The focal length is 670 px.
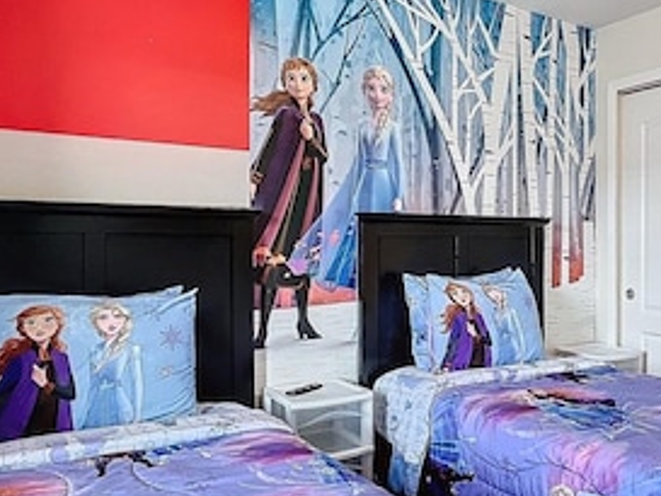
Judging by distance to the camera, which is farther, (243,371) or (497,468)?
(243,371)

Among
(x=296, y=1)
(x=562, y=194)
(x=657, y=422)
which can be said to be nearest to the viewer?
(x=657, y=422)

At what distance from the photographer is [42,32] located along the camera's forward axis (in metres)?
2.42

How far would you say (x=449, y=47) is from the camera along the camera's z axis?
306 cm

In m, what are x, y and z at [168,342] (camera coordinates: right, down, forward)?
(-0.45, 0.28, 2.15)

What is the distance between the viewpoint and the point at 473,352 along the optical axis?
2596 millimetres

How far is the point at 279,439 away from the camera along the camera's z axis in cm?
189

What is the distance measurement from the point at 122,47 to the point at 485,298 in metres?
1.61

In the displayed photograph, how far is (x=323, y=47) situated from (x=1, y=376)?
1637mm

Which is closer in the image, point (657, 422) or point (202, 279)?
point (657, 422)

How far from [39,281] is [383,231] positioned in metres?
1.25

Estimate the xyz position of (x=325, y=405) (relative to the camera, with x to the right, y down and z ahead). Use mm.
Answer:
(8, 553, 2410)

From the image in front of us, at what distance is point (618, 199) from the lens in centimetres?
337

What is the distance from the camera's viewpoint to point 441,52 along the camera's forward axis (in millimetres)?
3042

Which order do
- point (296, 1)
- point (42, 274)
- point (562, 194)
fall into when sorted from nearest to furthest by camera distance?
point (42, 274) → point (296, 1) → point (562, 194)

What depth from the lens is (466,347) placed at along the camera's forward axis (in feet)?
8.51

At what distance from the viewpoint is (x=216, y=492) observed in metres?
1.51

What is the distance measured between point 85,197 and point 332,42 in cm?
111

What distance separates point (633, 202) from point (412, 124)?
130 centimetres

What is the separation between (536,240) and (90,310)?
199cm

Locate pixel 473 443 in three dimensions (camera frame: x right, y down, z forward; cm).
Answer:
(47, 63, 209)

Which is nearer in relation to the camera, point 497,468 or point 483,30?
point 497,468

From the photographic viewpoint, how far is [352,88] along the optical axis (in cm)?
286
